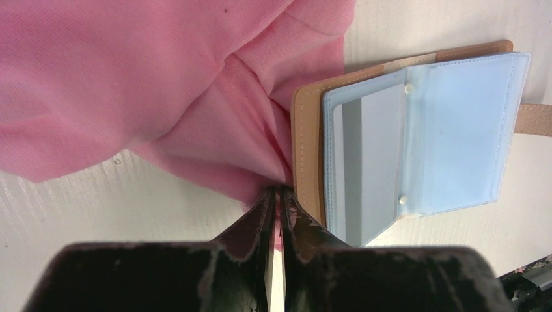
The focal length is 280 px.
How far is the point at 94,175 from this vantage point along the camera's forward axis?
0.120 m

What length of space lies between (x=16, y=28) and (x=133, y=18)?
30mm

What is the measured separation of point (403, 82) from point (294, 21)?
0.064m

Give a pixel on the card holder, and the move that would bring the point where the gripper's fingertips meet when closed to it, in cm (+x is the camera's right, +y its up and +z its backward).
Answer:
[305, 149], offset (1.3, 2.2, 2.4)

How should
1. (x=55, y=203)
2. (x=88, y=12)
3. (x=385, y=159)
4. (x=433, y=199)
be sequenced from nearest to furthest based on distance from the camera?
(x=88, y=12) → (x=55, y=203) → (x=385, y=159) → (x=433, y=199)

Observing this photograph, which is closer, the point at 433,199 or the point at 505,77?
the point at 505,77

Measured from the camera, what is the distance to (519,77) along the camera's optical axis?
0.146 m

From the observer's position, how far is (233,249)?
72 mm

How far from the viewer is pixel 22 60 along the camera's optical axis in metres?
0.082

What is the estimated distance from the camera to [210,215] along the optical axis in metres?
0.144

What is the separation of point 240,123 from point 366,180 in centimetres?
6.9

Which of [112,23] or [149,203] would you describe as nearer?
[112,23]

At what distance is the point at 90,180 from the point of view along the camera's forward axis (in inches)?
4.72

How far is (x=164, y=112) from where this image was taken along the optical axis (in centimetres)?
10.7

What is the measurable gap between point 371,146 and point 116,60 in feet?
0.365

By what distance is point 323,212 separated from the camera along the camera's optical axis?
14.0cm

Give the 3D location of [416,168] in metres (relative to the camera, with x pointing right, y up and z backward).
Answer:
(0.077, -0.006, -0.157)

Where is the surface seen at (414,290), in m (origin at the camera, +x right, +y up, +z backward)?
(0.014, -0.014, -0.030)
